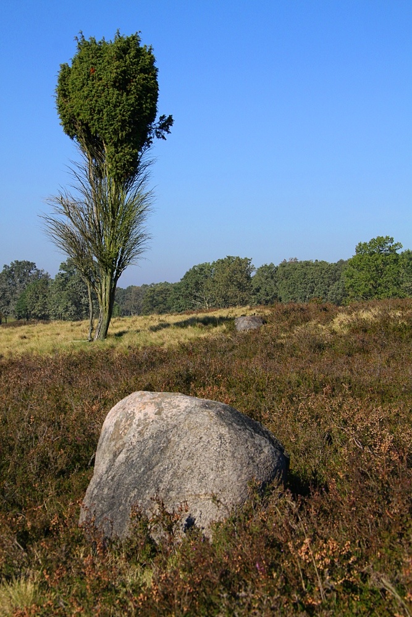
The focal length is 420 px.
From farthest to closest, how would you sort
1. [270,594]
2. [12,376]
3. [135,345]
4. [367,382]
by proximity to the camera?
[135,345]
[12,376]
[367,382]
[270,594]

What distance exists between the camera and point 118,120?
1662 centimetres

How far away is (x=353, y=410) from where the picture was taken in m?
5.92

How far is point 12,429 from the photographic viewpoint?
6.02 meters

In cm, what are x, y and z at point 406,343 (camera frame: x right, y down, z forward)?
(562, 100, 1176)

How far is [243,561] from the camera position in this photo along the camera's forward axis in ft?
9.70

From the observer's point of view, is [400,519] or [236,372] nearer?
[400,519]

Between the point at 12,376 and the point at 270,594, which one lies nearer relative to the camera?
the point at 270,594

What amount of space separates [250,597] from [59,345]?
625 inches

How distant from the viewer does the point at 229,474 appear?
384cm

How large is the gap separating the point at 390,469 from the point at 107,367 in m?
7.71

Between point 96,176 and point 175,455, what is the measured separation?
16.4 meters

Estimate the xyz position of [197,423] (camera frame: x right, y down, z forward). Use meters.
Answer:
(-0.09, 1.15, 4.16)

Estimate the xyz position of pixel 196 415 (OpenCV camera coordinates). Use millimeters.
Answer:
(-94, 1086, 4238)

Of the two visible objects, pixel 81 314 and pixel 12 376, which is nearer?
pixel 12 376

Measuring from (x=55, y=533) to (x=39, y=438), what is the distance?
80.9 inches

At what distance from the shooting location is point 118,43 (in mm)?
16734

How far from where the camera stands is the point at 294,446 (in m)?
5.30

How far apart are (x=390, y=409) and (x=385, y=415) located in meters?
0.72

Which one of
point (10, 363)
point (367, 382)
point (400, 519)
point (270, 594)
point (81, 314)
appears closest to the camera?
point (270, 594)

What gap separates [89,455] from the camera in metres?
5.54

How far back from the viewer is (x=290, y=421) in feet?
19.7

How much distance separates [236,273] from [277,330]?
186ft
